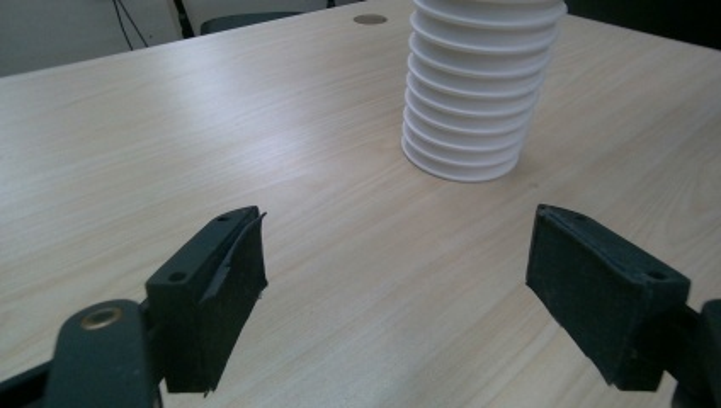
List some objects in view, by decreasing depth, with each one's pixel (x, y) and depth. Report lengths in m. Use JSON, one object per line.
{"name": "black chair", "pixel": [218, 24], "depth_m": 1.120}
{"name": "white ribbed plastic cup", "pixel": [476, 68], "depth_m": 0.208}

